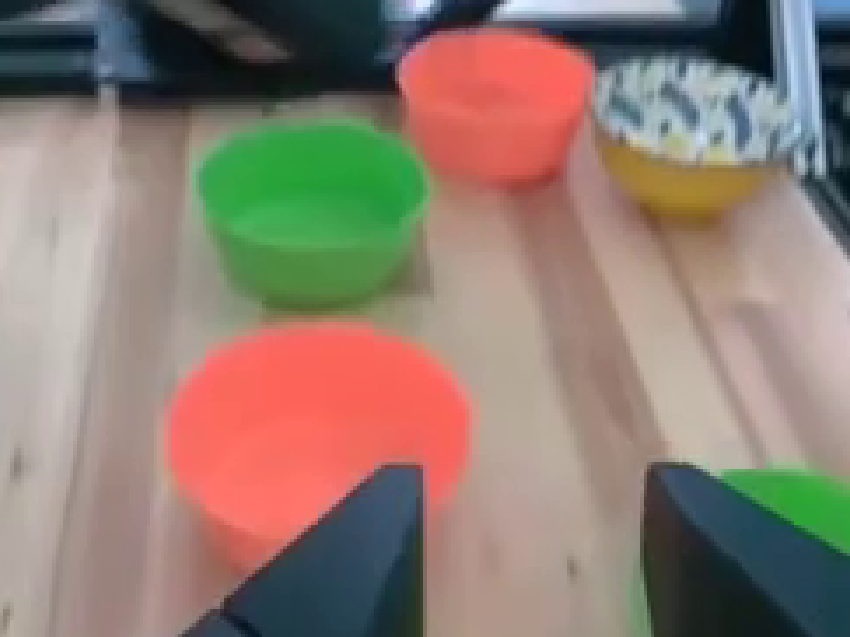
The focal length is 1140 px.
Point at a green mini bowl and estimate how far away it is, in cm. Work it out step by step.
Position in the image: (309, 187)
Edge pixels: (204, 213), (421, 213)
Size in pixels = 421 - 204 = 217 px
True size ~ 11.4 cm
Distance = focal length * true size / size in pixels = 1140 * 11.4 / 217 = 59.9 cm
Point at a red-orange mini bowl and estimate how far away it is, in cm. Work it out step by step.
Position in the image: (316, 400)
Edge pixels: (177, 475), (456, 384)
Size in pixels = sqrt((456 - 177)**2 + (475 - 384)**2) = 293 px
True size ~ 11.7 cm
Distance = focal length * true size / size in pixels = 1140 * 11.7 / 293 = 45.5 cm
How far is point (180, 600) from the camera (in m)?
0.427
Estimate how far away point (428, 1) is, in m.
0.811
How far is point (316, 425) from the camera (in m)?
0.496
